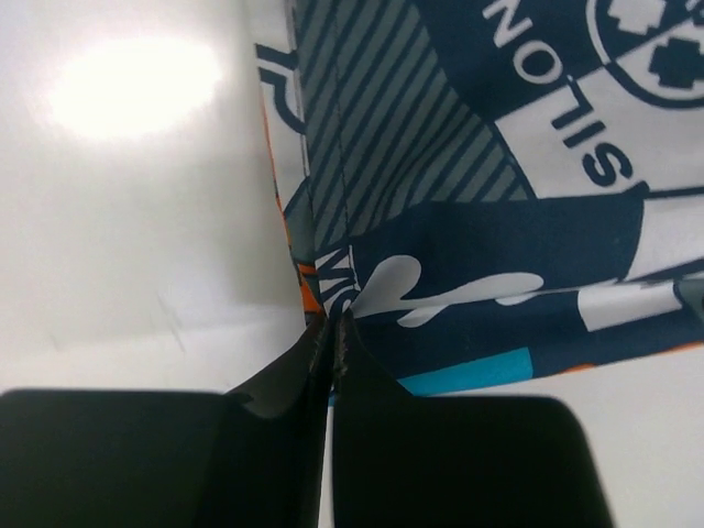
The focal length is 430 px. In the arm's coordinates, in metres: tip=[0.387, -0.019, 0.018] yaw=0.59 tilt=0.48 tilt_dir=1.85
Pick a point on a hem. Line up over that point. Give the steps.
Hem: pixel (331, 298)
Going straight down, the gripper lands at: (334, 316)
Gap right in the image ≈ 0.000 m
Gap up in the image ≈ 0.009 m
Image right, in the arm's axes = (cos(yaw), sin(yaw)) = (cos(0.59), sin(0.59)) = (0.831, 0.556)
Image up, in the arm's axes = (-sin(yaw), cos(yaw)) = (-0.556, 0.831)
Move = gap right × image right + gap up × image up = 0.000 × (0.831, 0.556) + 0.009 × (-0.556, 0.831) = (-0.005, 0.007) m
New position = tip + move = (0.387, -0.019) + (-0.005, 0.007) = (0.382, -0.012) m
Length of the move = √((-0.005)² + 0.007²) = 0.009 m
Already lined up (within 0.02 m)? 0.009 < 0.02, so yes
